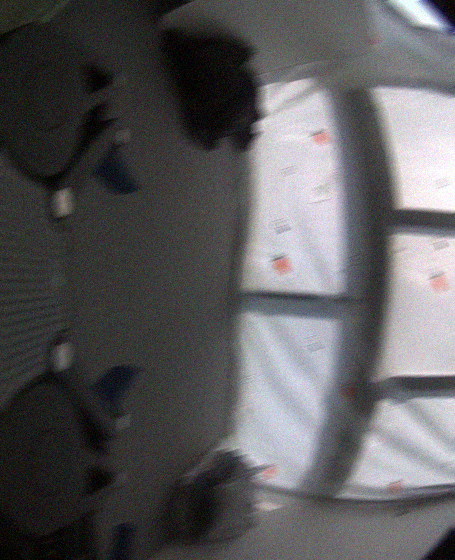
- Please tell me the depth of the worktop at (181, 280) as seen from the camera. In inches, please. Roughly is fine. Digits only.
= 24
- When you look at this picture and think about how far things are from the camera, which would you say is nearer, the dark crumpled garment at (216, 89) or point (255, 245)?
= dark crumpled garment at (216, 89)
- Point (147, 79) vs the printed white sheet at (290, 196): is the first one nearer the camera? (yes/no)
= yes
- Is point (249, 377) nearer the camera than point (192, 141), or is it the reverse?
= point (192, 141)
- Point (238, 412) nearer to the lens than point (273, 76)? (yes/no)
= no
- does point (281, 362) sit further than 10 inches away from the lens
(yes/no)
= yes
